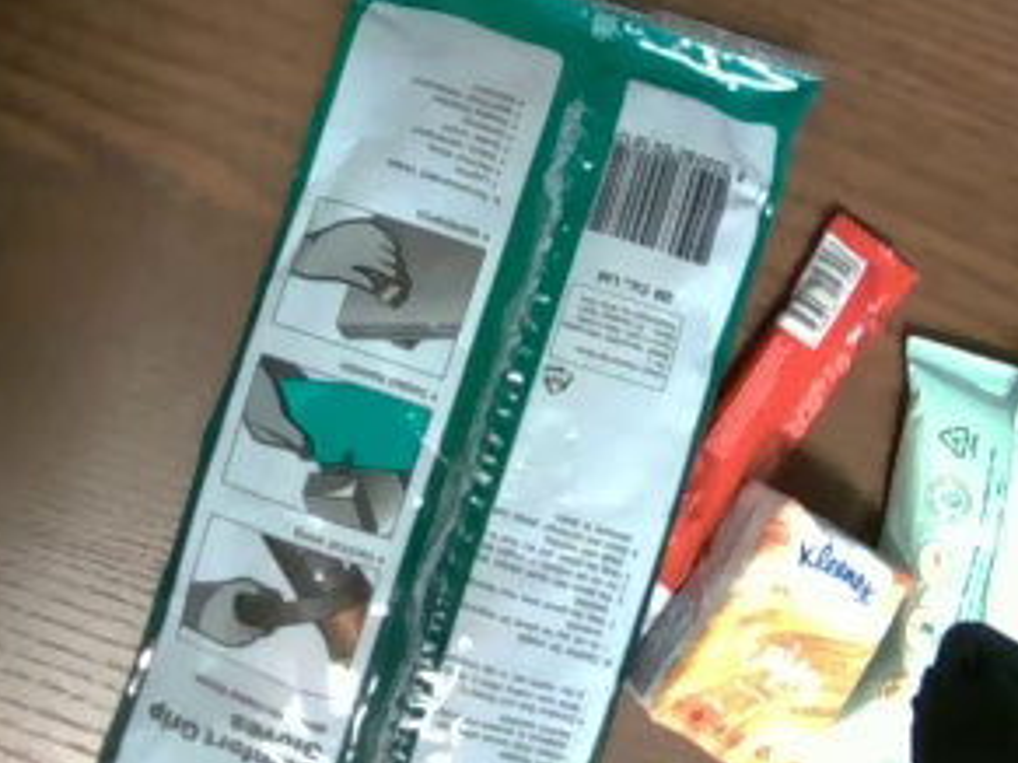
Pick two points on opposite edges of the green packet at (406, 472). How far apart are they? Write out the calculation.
Actual size: about 13.1 cm
Endpoints: (219, 412), (658, 555)
Size in the image = sqrt((658 - 219)^2 + (555 - 412)^2) = 462 px
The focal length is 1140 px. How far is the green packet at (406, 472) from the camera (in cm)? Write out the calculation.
Depth = focal length * actual size / size in the image = 1140 * 13.1 / 462 = 32.3 cm
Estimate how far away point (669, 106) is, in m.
0.330
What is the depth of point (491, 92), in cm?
32.7
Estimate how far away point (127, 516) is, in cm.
33.4
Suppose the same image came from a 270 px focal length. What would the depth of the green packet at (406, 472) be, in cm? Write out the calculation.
Depth = focal length * actual size / size in the image = 270 * 13.1 / 462 = 7.7 cm
